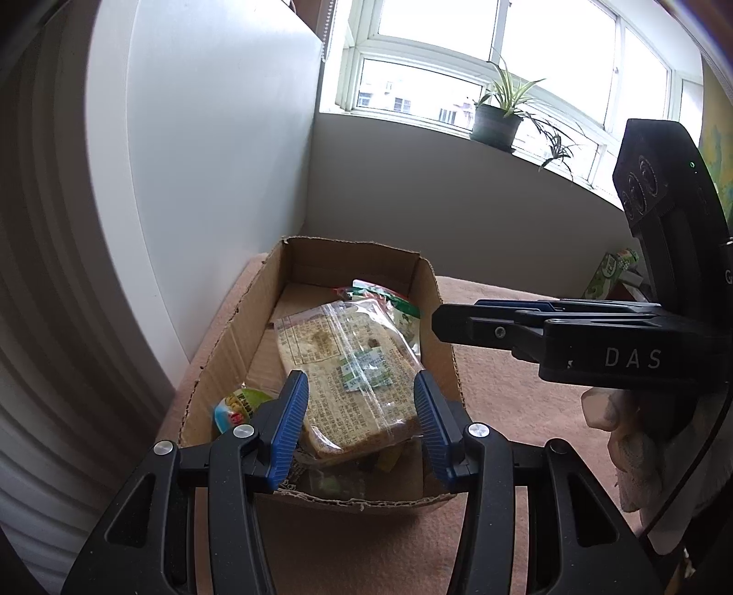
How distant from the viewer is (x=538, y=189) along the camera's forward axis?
0.669m

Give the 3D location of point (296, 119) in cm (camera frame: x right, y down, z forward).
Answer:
(-12.8, -36.6, 46.0)

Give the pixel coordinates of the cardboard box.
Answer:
[238,330]

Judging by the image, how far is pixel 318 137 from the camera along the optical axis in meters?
0.628

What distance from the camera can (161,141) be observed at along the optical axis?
0.137 m

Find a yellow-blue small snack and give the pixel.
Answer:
(238, 405)

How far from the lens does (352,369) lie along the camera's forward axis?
0.555ft

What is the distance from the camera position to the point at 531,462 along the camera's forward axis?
0.062 m

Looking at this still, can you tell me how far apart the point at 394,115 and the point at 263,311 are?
1324 millimetres

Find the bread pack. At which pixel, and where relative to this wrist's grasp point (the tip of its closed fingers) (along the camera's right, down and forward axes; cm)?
(352,371), offset (-0.5, 0.6, 3.8)

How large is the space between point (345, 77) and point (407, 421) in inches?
56.28

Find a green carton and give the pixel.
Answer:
(609, 275)

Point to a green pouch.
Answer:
(389, 307)

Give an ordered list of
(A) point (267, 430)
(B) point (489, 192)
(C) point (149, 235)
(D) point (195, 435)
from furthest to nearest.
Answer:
(B) point (489, 192) → (C) point (149, 235) → (D) point (195, 435) → (A) point (267, 430)

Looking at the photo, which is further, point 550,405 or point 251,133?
point 251,133

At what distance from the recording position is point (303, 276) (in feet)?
1.078

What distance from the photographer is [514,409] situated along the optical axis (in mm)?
234

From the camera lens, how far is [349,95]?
3.557 ft

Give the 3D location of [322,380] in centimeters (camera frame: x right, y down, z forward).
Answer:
(-2.3, 4.5, 16.2)

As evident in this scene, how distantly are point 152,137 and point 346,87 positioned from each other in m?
1.304

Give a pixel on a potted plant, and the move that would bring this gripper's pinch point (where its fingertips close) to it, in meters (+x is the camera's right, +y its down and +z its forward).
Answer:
[497,119], offset (0.362, -0.527, 0.438)

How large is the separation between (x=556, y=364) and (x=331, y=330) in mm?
142

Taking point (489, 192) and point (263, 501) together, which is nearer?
point (263, 501)
